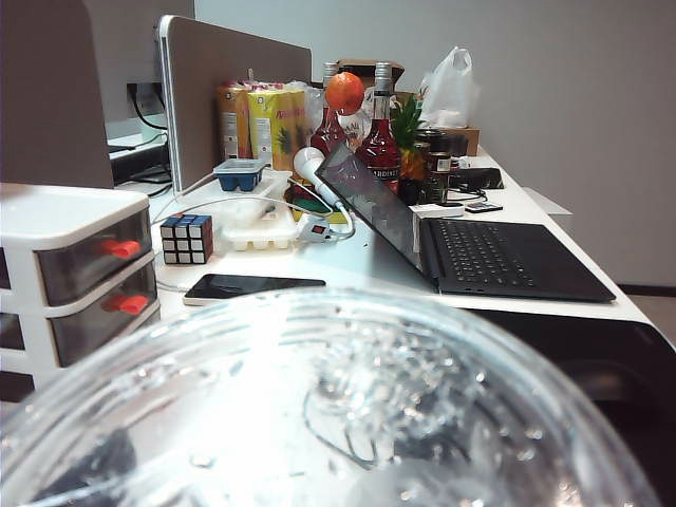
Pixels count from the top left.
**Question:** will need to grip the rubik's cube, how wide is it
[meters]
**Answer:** 0.069

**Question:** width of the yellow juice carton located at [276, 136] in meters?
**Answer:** 0.100

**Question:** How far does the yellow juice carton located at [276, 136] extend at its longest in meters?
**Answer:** 0.145

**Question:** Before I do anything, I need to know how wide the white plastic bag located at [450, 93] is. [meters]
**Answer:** 0.194

